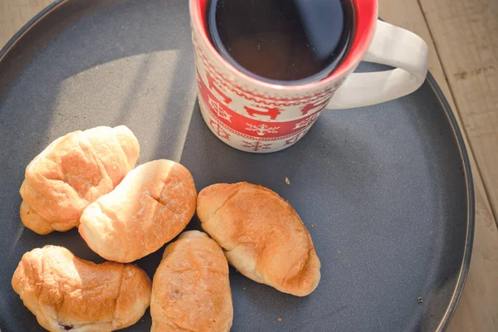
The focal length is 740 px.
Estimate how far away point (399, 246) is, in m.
0.403
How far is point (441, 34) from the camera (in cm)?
47.7
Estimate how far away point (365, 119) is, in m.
0.422
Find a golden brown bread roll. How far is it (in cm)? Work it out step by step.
Position in the image: (261, 236)
Edge pixels: (206, 187), (316, 285)
Apparent span = sqrt((316 - 206)**2 + (285 - 187)**2) = 147 px
True span ~ 7.5 cm
Depth = focal length * true span / apparent span = 740 * 7.5 / 147 = 37.8 cm
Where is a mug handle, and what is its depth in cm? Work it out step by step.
Position in the image: (387, 80)
Edge pixels: (332, 109), (421, 38)
Apparent span = sqrt((421 - 332)**2 + (109 - 38)**2) = 114 px
True span ~ 5.5 cm
Depth = focal length * true span / apparent span = 740 * 5.5 / 114 = 35.7 cm
